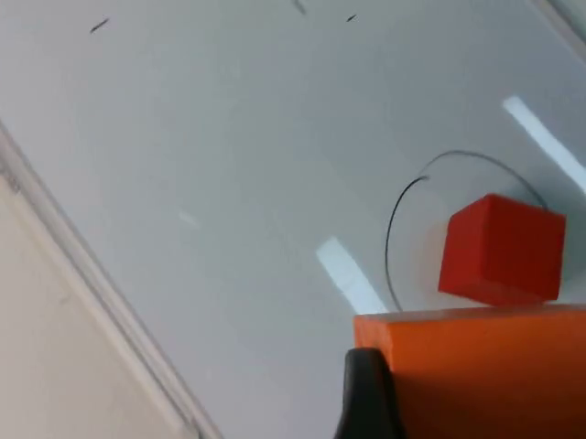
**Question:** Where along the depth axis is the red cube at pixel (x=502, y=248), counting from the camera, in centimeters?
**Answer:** 31.3 centimeters

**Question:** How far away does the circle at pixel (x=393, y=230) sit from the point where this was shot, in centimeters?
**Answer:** 36.4 centimeters

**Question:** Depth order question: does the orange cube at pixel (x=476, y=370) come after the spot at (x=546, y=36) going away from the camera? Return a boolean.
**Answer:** false

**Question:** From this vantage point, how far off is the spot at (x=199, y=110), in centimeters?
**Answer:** 36.7 centimeters

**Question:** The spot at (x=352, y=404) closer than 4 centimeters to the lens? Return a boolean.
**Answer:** false

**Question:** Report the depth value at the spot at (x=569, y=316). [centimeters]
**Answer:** 10.7 centimeters

